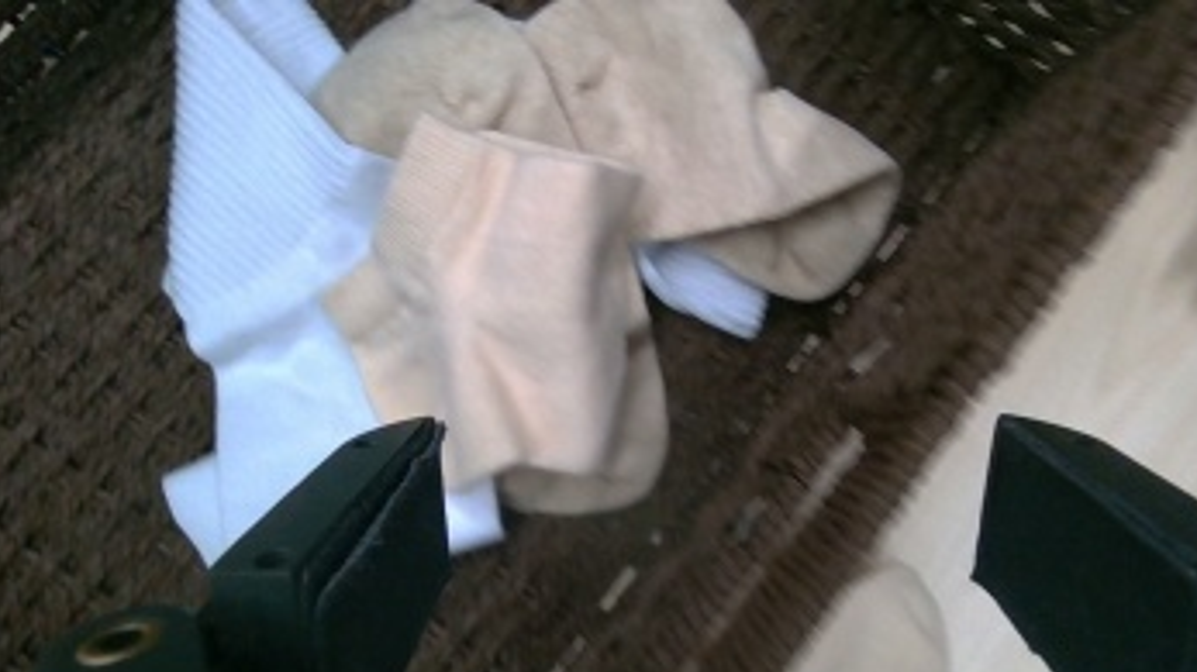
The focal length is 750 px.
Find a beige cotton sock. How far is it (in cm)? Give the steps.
Pixel: (491, 308)
Edges: (469, 484), (552, 149)
Apparent size = sqrt((552 - 469)^2 + (484 - 149)^2) = 345 px
Actual size: about 8.6 cm
Depth = focal length * actual size / apparent size = 750 * 8.6 / 345 = 18.7 cm
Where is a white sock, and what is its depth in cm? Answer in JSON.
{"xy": [277, 184], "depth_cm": 21.1}
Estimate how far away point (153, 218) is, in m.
0.230
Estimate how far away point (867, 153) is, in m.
0.220
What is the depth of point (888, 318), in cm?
19.6
